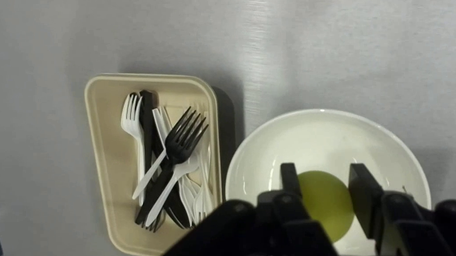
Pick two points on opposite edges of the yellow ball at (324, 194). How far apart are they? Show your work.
Actual size ≈ 3.5 cm
Edge pixels: (317, 171), (339, 238)
Size in pixels = √((339 − 317)² + (238 − 171)²) = 71 px
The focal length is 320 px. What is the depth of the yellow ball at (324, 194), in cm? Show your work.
Depth = focal length × actual size ÷ size in pixels = 320 × 3.5 ÷ 71 = 15.8 cm
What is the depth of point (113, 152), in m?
0.383
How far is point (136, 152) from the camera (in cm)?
40.5
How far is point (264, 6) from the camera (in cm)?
31.7
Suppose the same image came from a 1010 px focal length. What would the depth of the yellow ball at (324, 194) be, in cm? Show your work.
Depth = focal length × actual size ÷ size in pixels = 1010 × 3.5 ÷ 71 = 49.8 cm
